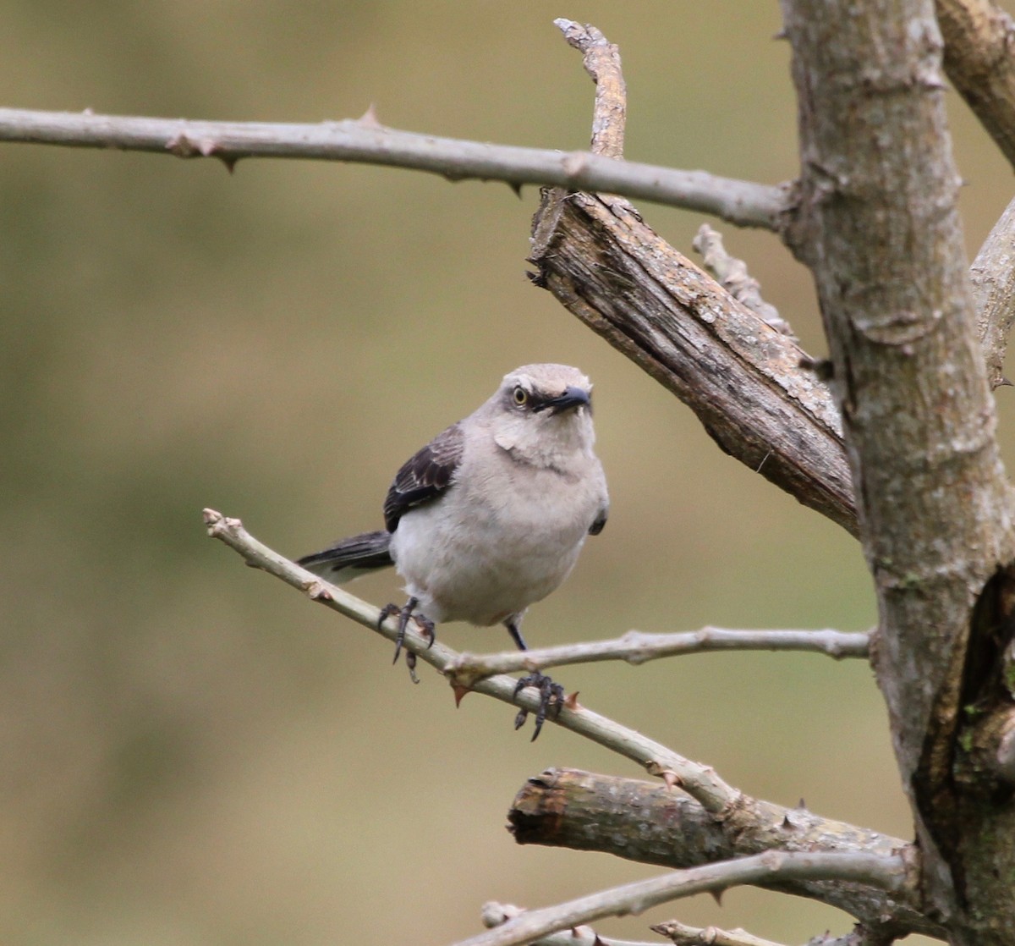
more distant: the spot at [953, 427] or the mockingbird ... the mockingbird
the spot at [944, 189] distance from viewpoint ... 12 in
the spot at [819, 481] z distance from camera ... 17 in
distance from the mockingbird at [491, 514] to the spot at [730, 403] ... 5 in
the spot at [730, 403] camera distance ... 17 in
